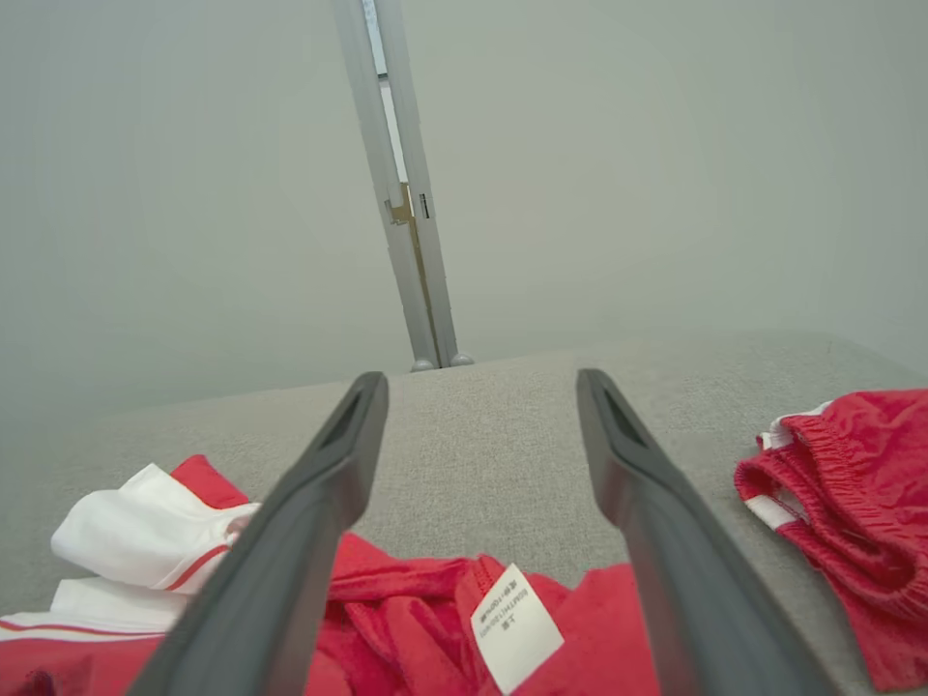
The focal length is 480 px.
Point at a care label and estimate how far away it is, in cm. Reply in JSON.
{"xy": [518, 636], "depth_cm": 15.6}
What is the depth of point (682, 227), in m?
0.691
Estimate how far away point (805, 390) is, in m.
0.362
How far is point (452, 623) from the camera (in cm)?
20.5
